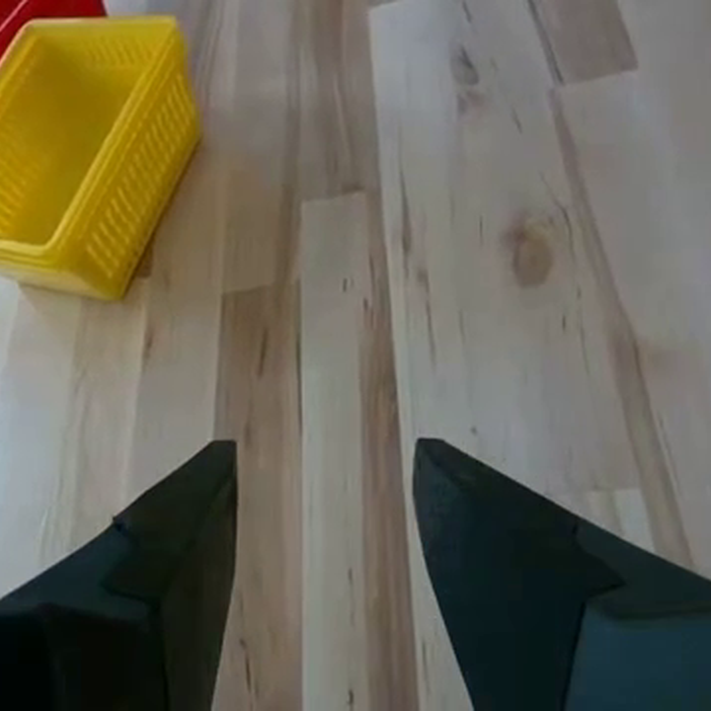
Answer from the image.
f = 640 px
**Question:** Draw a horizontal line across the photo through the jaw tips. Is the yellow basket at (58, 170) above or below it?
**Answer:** above

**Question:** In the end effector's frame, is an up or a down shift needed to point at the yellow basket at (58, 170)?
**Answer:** up

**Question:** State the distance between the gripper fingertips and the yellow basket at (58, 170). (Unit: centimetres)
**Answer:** 37.3

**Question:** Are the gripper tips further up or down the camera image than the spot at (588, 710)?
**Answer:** up

